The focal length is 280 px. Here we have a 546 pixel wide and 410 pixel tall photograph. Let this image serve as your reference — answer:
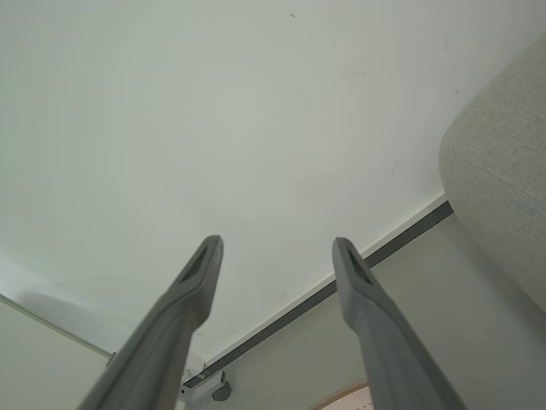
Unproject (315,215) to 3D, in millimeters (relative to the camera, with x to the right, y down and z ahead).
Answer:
(111, 28, 728)

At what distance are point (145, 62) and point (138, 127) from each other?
13.7 cm

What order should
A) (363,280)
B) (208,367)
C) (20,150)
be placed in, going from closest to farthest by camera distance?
(363,280) → (20,150) → (208,367)

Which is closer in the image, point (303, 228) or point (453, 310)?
point (453, 310)

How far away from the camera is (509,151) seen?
0.276 meters

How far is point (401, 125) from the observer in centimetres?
61.6

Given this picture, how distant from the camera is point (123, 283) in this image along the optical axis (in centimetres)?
87.3

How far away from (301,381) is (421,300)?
15.24 inches

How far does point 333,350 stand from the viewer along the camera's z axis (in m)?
0.707

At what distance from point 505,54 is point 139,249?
99.1cm

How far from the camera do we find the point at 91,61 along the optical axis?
0.591 m

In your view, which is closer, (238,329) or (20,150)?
(20,150)

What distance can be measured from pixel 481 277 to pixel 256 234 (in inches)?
20.84

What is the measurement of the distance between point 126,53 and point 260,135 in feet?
1.016

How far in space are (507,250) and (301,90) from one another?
464 mm

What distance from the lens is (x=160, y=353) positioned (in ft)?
0.209

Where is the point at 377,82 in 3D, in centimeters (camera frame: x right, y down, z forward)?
(21.4, -25.0, 58.0)

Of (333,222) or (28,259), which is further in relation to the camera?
(28,259)

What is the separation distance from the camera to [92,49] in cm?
58.2

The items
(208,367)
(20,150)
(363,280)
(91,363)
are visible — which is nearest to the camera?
(363,280)

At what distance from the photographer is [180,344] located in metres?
0.071

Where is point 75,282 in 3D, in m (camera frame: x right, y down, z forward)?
(-0.638, 0.249, 0.884)

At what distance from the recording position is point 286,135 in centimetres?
63.8
